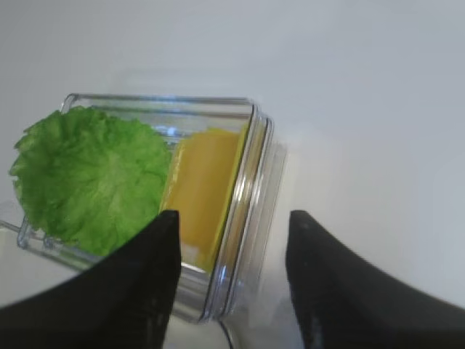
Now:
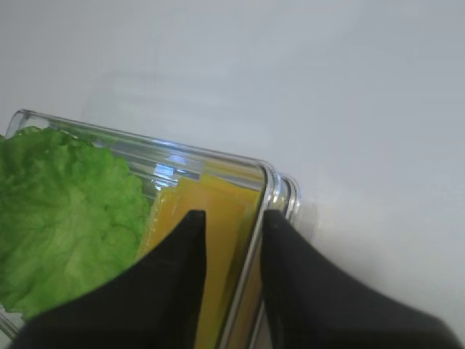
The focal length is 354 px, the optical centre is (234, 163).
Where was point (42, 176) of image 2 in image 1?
[87, 143]
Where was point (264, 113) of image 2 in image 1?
[249, 88]
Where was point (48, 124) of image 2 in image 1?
[90, 103]
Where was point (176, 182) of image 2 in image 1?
[190, 135]
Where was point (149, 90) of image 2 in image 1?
[160, 82]
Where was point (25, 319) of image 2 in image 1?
[80, 248]
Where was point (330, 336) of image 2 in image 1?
on the gripper
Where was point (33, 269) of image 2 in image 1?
[82, 212]
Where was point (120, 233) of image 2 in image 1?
[150, 177]
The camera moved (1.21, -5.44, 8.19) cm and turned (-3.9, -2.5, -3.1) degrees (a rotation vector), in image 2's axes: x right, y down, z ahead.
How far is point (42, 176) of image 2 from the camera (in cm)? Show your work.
In image 1: (87, 143)
Lens distortion: small
With the camera's turn undone = (87, 143) rotated by (3.9, 2.5, 3.1) degrees = (106, 112)
Parallax in x = 106 - 42 = 64 px
Pixels from centre = 106 - 234 = -128 px
Depth = (focal length × move right - pixels from centre × move ahead) / parallax = (354 × 1.21 - (-128) × 8.19) / 64 = (428.34 - (-1048.32)) / 64 = 1476.66 / 64 = 23.1 cm
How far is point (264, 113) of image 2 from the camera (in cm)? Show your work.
In image 1: (249, 88)
Lens distortion: small
With the camera's turn undone = (249, 88) rotated by (3.9, 2.5, 3.1) degrees = (270, 64)
Parallax in y = 64 - 113 = -49 px
Pixels from centre = 64 - 163 = -99 px
Depth = (focal length × move down - pixels from centre × move ahead) / parallax = (354 × (-5.44) - (-99) × 8.19) / (-49) = (-1925.76 - (-810.81)) / (-49) = -1114.95 / (-49) = 22.8 cm
